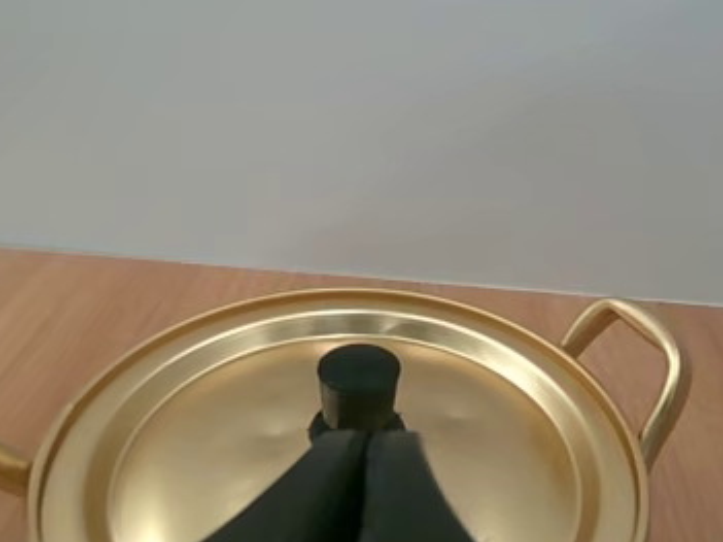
Operator: distance camera the lid at (x=487, y=472)
I need it in meters. Leave out the unit.
Robot: 0.220
Operator: Compute the depth of pixel (x=629, y=489) in camera coordinates. I need it in meters. Leave out the unit.
Robot: 0.210
Operator: please estimate depth for pixel (x=369, y=268)
I need it in meters. Leave out the unit.
Robot: 0.448
Operator: How far from the camera would you say pixel (x=656, y=190) is? I need it in meters. Leave out the unit.
Robot: 0.402
Operator: how far away is pixel (x=312, y=221) from the lid at (x=487, y=472)
I need it in meters. Leave out the unit.
Robot: 0.241
Operator: Estimate depth: pixel (x=176, y=285). I need it in meters. Leave out the unit.
Robot: 0.441
